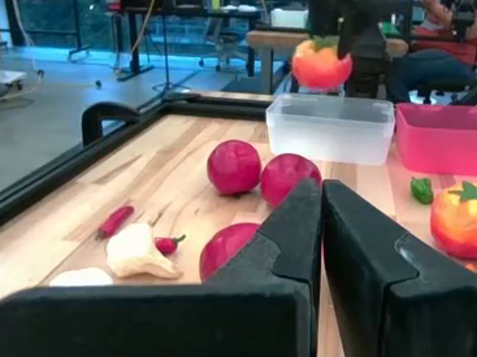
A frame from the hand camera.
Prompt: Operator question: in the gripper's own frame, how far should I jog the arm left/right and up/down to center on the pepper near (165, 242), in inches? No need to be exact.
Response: left 5 inches, down 7 inches

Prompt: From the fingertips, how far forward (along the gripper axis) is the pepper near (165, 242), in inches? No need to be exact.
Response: 9 inches

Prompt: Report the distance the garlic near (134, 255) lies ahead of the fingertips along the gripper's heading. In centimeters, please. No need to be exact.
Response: 20 centimeters

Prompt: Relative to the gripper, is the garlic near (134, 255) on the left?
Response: yes

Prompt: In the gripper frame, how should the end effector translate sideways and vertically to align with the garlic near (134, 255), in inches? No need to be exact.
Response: left 5 inches, down 7 inches

